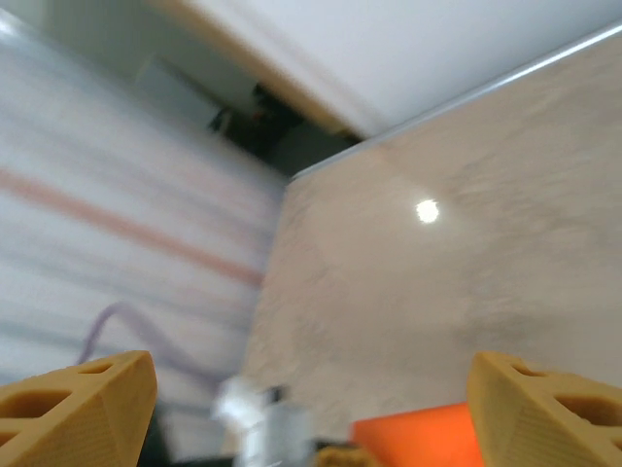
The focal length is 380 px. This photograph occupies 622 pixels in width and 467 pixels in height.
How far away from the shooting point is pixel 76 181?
701 millimetres

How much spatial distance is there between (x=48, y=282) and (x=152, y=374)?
2.260ft

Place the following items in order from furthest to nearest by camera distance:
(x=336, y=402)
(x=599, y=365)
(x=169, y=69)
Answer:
1. (x=169, y=69)
2. (x=336, y=402)
3. (x=599, y=365)

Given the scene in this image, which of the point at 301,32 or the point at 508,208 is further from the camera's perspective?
the point at 301,32

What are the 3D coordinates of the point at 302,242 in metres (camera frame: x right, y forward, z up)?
(-0.012, 0.799, -0.024)

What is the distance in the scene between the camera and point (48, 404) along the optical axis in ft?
0.24

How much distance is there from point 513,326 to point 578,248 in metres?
0.10

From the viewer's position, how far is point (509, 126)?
1.691 ft

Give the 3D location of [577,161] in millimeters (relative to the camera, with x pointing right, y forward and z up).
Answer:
(303, 427, 79)

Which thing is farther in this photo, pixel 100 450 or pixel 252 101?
pixel 252 101

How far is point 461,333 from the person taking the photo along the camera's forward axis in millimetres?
453

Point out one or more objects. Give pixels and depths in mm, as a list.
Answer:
- parcel (427, 439): 275 mm

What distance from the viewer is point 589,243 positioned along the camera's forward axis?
0.39 m

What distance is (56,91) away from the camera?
27.49 inches

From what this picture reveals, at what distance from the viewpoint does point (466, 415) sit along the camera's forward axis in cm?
26.2

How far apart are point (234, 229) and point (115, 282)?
281 millimetres

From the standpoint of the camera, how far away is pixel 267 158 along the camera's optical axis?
311.1 centimetres

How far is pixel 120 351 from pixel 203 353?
0.16 m
